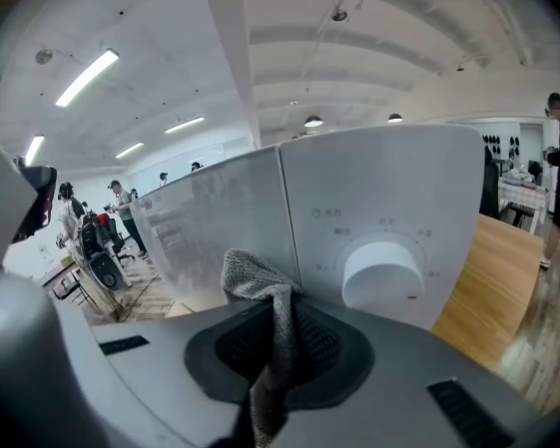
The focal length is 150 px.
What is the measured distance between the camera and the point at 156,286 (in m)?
1.67

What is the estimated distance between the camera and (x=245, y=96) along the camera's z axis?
5.695 feet

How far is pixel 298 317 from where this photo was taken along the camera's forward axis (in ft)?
0.26

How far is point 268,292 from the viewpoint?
9.1 centimetres

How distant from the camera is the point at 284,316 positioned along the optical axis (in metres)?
0.08

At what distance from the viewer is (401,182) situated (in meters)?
0.07

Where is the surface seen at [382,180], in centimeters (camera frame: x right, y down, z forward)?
(5.8, -2.5, 7.4)

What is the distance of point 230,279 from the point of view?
10.3 centimetres

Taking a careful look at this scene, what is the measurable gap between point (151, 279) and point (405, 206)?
2.82 m

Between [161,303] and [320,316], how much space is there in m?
2.05

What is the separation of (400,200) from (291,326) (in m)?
0.10

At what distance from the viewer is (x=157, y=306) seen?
1.31 metres

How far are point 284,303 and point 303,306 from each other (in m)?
0.01

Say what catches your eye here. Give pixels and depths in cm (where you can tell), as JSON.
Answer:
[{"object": "glass door", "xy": [213, 232]}, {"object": "round white dial", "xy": [386, 270]}, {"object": "grey knitted cloth", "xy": [283, 324], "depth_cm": 7.8}]

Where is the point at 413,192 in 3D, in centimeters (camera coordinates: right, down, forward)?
(7.5, -1.8, 6.7)
